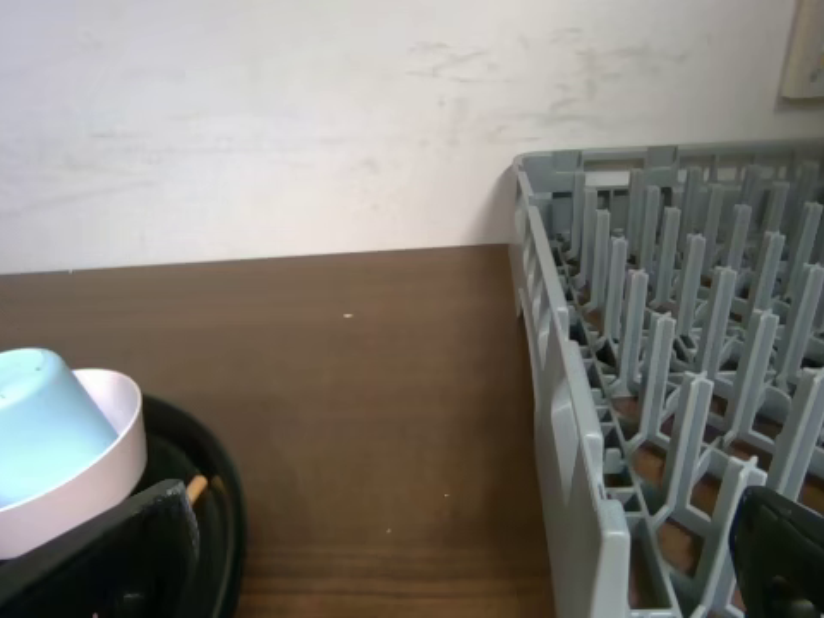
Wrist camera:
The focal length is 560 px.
Which side of the frame should the arm head for if it wants to touch the light-blue cup: left or right?
left
Suppose two copies of the light-blue cup slid sideways at the same speed in opposite directions. Which way, right or left, is the one that exits the photo first going?
left
